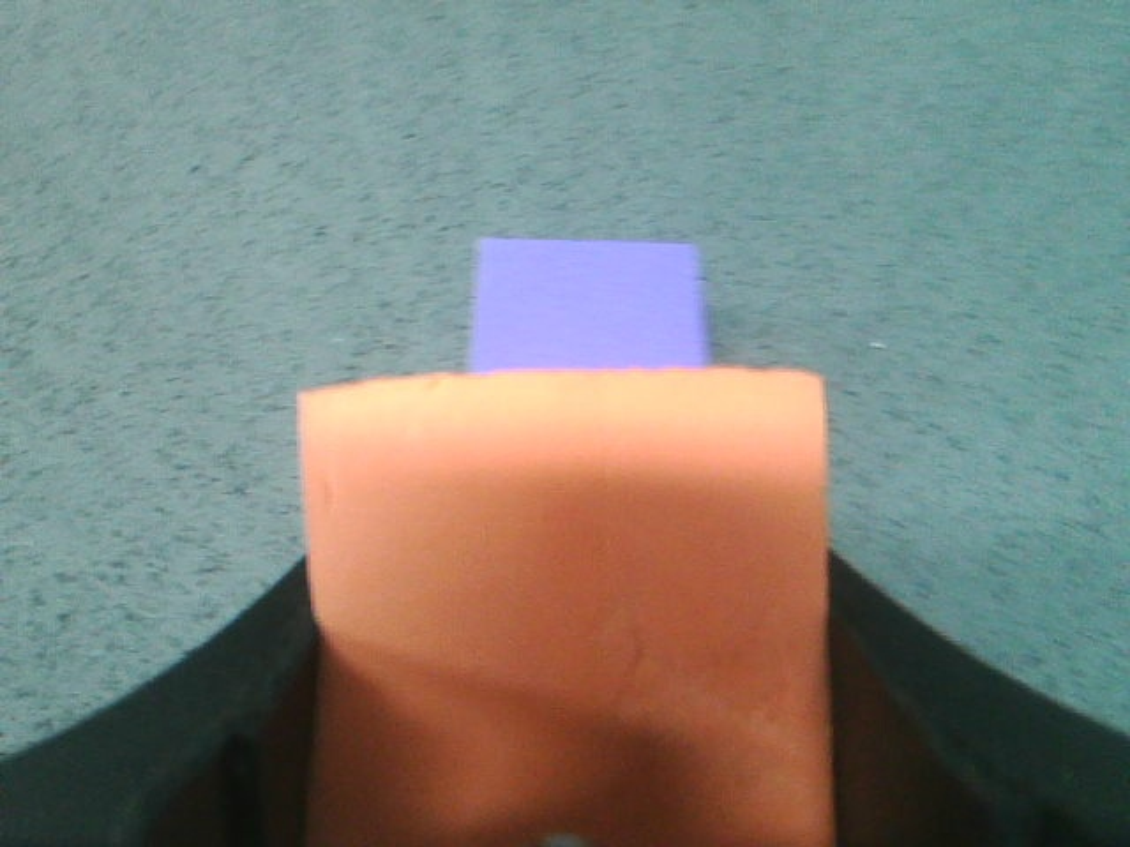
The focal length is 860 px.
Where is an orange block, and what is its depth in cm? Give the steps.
Pixel: (571, 572)
Edge pixels: (316, 615), (824, 606)
Apparent span = sqrt((824 - 316)^2 + (615 - 606)^2) = 508 px
Actual span ≈ 5.4 cm
Distance from the camera = focal length * actual span / apparent span = 860 * 5.4 / 508 = 9.1 cm
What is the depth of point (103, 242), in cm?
31.3
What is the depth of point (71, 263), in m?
0.308
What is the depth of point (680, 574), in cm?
9.0
